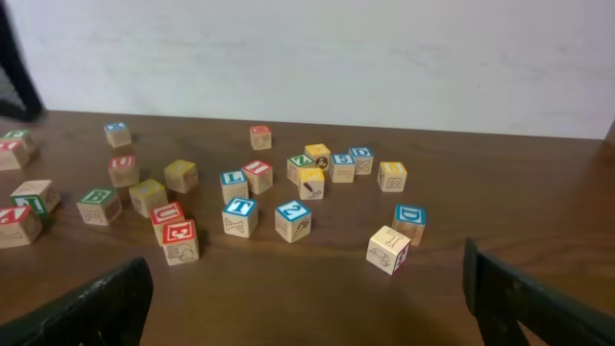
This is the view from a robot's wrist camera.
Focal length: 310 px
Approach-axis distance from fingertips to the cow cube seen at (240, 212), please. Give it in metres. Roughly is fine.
The along-axis distance from the fingertips to the cow cube seen at (240, 212) works out to 0.21 m.
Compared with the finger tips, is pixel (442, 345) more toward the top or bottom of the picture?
Pixel (442, 345) is closer to the bottom edge than the finger tips.
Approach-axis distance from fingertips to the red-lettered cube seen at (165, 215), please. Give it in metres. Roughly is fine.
The along-axis distance from the fingertips to the red-lettered cube seen at (165, 215) works out to 0.20 m.
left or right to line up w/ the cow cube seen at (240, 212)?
The side of the gripper that the cow cube seen at (240, 212) is on is the left.
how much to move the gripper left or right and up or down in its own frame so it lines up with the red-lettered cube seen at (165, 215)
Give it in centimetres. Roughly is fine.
To line the gripper up with the red-lettered cube seen at (165, 215) in its own frame, it should move 15 cm to the left and 10 cm down.
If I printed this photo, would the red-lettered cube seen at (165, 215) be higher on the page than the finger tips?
Yes.
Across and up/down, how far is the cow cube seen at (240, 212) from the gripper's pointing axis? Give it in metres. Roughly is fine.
Aligning the claw with the cow cube seen at (240, 212) in the gripper frame takes 0.07 m to the left and 0.11 m down.
